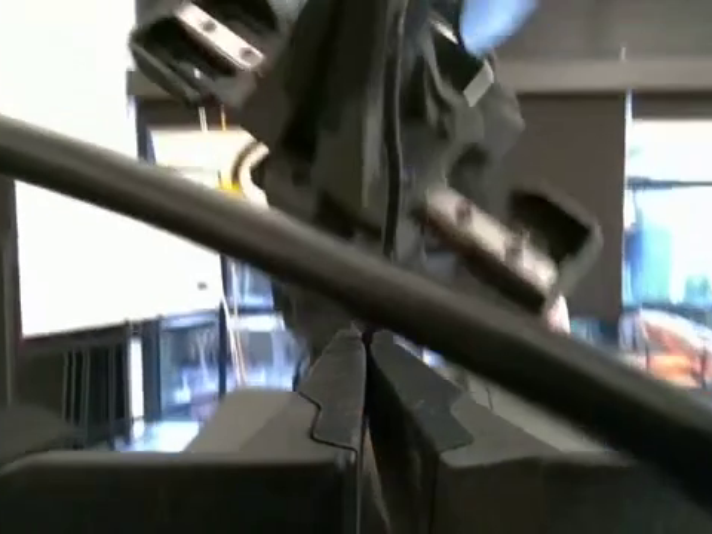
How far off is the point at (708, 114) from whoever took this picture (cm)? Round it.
323 cm.

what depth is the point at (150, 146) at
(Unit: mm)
3146 mm.

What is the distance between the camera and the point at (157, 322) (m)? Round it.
2.75 m.

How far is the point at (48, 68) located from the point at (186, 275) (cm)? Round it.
143 cm.

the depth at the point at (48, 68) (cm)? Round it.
262 cm.

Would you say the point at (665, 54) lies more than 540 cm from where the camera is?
No.

